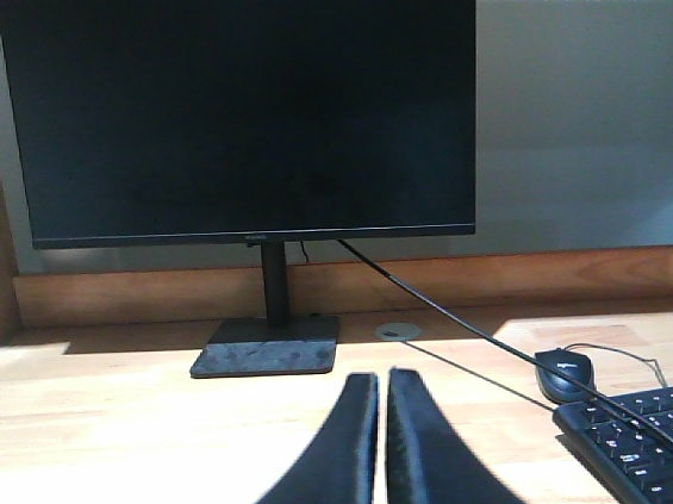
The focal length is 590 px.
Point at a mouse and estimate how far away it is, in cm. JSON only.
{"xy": [569, 369], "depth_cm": 63.1}
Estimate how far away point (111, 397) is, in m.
0.661
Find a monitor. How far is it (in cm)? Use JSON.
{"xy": [240, 119], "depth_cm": 67.6}
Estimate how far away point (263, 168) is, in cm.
68.9
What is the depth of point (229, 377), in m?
0.700
